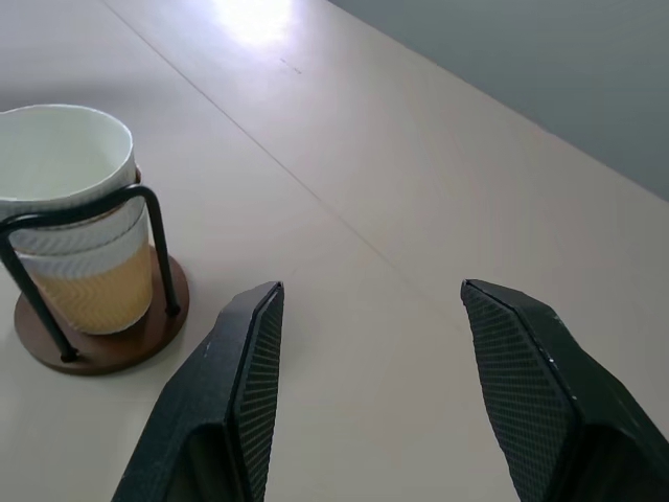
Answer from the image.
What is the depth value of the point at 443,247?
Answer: 37.9 centimeters
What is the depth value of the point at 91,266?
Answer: 21.3 centimeters
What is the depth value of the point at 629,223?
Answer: 46.2 centimeters
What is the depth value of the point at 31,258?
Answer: 19.7 centimeters
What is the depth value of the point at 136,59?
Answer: 52.4 centimeters
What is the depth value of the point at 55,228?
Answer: 18.4 centimeters
